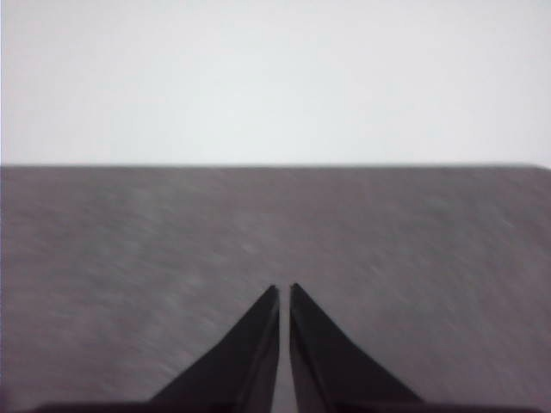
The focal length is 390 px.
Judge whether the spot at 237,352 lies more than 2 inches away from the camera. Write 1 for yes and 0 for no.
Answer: 1
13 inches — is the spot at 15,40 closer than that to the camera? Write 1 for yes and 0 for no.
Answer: 0
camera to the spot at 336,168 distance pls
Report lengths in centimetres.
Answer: 77.8
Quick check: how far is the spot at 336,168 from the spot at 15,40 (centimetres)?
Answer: 62.0
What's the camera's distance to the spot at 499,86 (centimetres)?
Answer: 69.9
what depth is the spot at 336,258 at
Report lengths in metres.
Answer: 0.522
